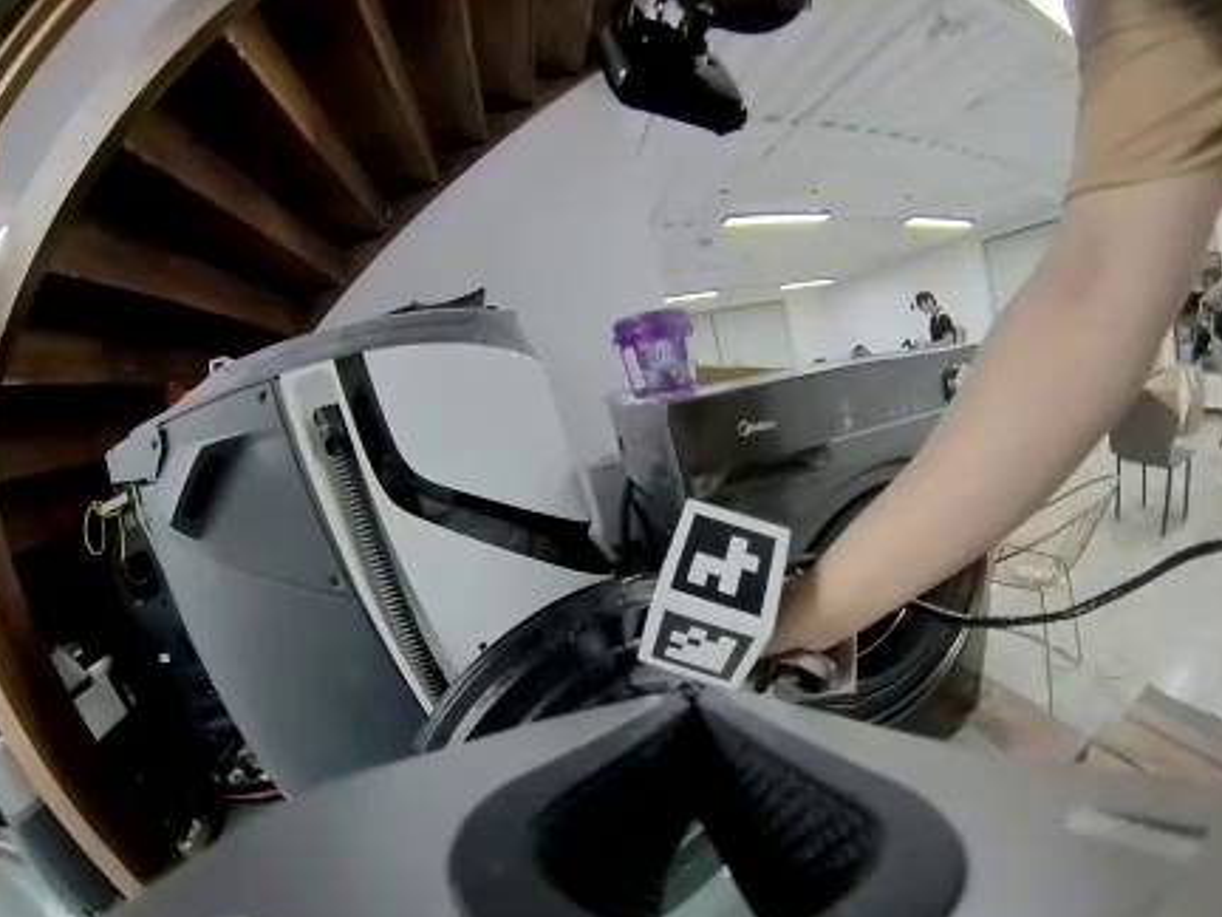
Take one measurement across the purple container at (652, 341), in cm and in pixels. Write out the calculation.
Actual span ≈ 13.5 cm
Edge pixels: (621, 355), (689, 352)
Span in pixels = √((689 − 621)² + (355 − 352)²) = 68 px
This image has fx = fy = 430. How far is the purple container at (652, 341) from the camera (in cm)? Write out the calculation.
Distance = focal length × actual span / span in pixels = 430 × 13.5 / 68 = 85.4 cm
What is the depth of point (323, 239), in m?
1.181
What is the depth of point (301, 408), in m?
0.426
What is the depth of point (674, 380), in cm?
83.1
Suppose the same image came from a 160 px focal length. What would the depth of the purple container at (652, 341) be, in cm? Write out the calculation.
Distance = focal length × actual span / span in pixels = 160 × 13.5 / 68 = 31.8 cm
